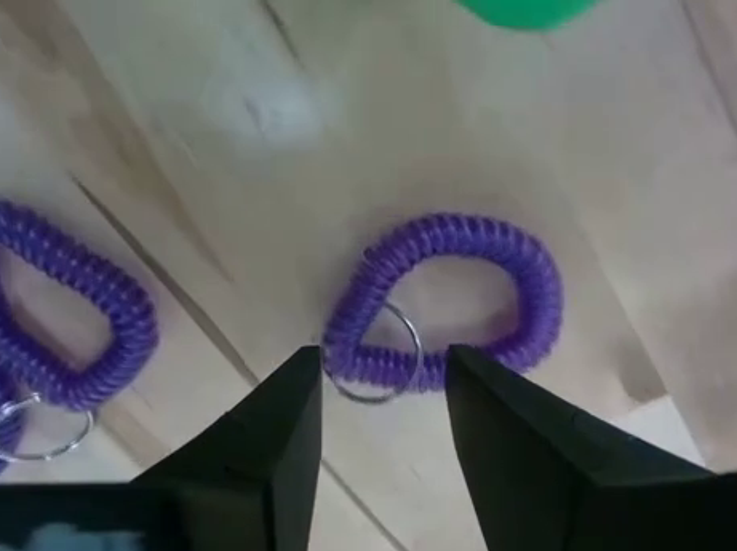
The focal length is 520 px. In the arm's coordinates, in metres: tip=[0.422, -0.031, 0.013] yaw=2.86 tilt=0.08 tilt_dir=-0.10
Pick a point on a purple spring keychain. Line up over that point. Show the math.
Purple spring keychain: pixel (440, 233)
Spot straight below the gripper: (393, 335)
Gap right in the image ≈ 0.009 m
Gap up in the image ≈ 0.027 m
Image right, in the arm's axes = (cos(yaw), sin(yaw)) = (cos(2.86), sin(2.86)) = (-0.961, 0.278)
Image up, in the arm's axes = (-sin(yaw), cos(yaw)) = (-0.278, -0.961)
Move = gap right × image right + gap up × image up = 0.009 × (-0.961, 0.278) + 0.027 × (-0.278, -0.961) = (-0.016, -0.023) m
New position = tip + move = (0.422, -0.031) + (-0.016, -0.023) = (0.406, -0.054) m
Length of the move = √((-0.016)² + (-0.023)²) = 0.028 m
Already lined up (within 0.02 m)? 0.028 ≥ 0.02, so no
